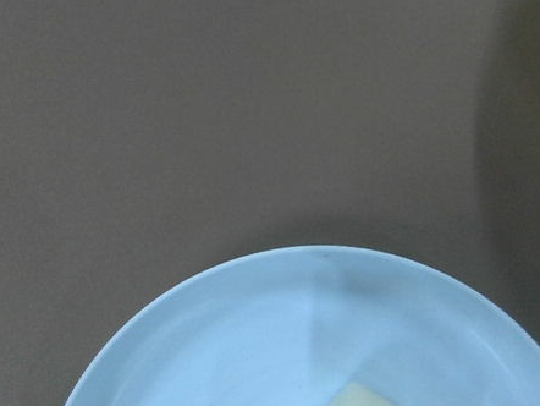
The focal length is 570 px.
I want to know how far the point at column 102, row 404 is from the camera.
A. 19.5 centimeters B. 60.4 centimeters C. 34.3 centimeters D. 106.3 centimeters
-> A
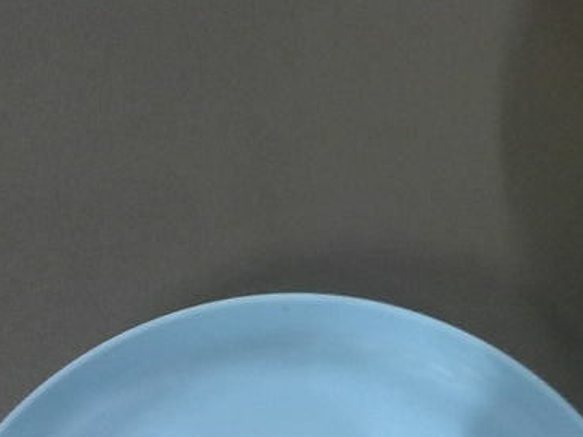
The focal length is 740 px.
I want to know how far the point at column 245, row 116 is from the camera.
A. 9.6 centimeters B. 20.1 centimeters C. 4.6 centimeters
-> B
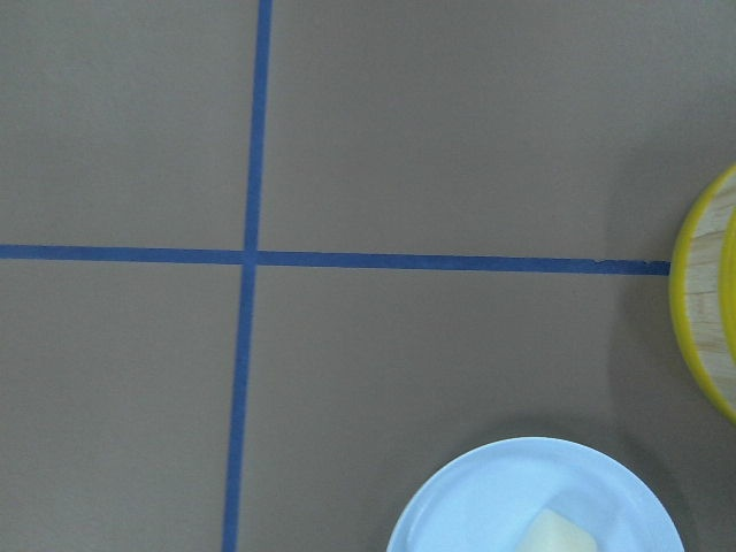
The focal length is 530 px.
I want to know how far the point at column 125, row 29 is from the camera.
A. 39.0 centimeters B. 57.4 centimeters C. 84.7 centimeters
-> A
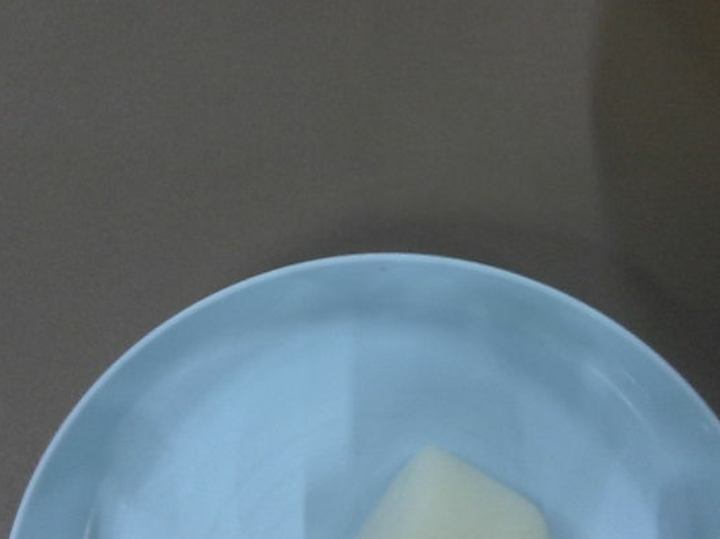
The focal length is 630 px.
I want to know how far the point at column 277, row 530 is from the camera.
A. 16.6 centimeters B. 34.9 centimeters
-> A
